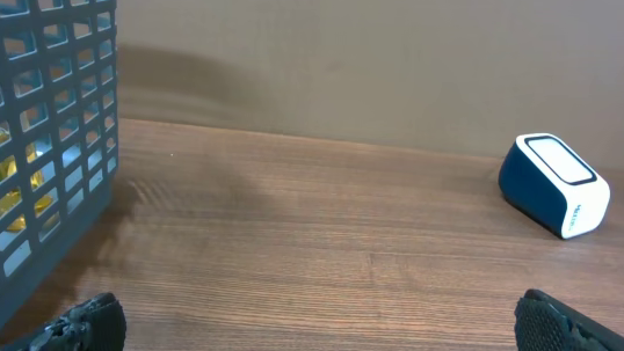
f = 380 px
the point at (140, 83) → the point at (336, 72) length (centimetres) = 30.6
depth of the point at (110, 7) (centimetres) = 32.0
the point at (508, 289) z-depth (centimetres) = 36.3
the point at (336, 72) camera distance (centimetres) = 58.1
